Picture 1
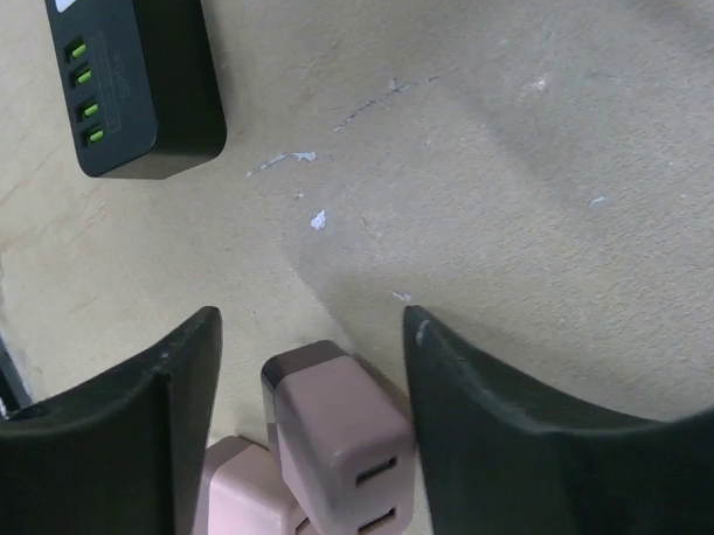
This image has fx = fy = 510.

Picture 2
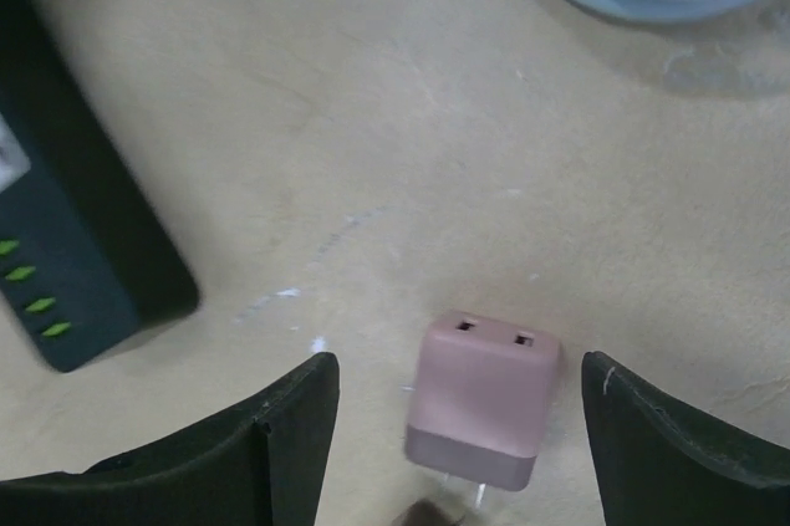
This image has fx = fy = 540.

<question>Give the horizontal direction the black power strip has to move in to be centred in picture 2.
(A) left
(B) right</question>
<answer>(B)</answer>
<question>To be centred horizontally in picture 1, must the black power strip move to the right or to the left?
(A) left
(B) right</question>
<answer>(B)</answer>
